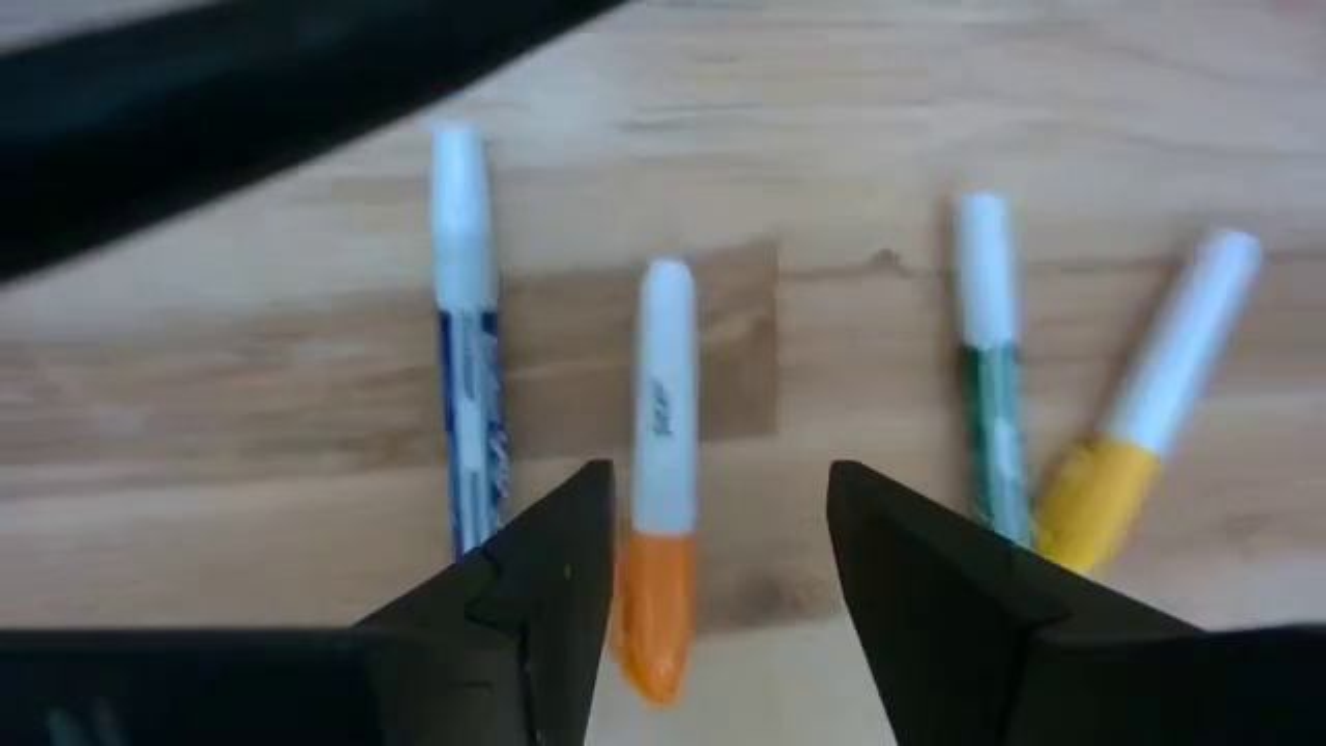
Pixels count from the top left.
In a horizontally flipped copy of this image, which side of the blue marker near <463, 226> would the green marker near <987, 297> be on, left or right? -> left
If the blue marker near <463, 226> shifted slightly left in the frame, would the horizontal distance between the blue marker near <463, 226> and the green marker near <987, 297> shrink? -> no
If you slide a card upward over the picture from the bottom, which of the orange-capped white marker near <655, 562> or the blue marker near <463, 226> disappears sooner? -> the orange-capped white marker
